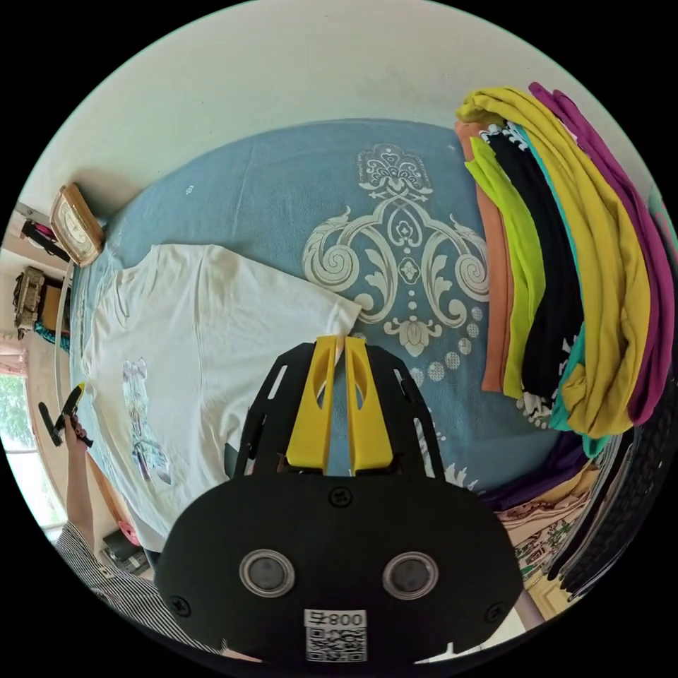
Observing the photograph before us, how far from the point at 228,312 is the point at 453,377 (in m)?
0.374

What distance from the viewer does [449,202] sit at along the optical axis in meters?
0.274

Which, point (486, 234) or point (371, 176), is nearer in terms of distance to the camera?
point (486, 234)

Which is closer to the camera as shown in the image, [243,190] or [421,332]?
[421,332]

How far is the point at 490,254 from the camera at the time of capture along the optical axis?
0.773 feet

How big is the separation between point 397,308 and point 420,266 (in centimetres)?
7.9

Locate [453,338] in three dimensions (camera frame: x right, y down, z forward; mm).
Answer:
(164, -11, 265)

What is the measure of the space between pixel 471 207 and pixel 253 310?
43.3 centimetres

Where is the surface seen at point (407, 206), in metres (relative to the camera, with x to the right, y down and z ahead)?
(0.115, -0.240, 0.283)

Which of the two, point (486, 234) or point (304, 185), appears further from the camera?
point (304, 185)

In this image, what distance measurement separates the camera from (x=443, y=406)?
26.0 centimetres

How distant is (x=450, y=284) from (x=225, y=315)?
370 mm

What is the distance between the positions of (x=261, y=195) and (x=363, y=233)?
0.763 feet

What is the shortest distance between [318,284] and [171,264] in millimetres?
367

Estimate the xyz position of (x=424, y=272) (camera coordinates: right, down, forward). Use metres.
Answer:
(0.127, -0.112, 0.276)

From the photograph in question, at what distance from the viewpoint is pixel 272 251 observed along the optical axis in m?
0.307

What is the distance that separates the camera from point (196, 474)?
30.4cm

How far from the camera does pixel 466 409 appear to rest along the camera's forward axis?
0.255 metres

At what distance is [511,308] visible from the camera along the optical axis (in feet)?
0.640

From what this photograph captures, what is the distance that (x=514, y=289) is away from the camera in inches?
7.32

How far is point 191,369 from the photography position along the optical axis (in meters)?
0.316
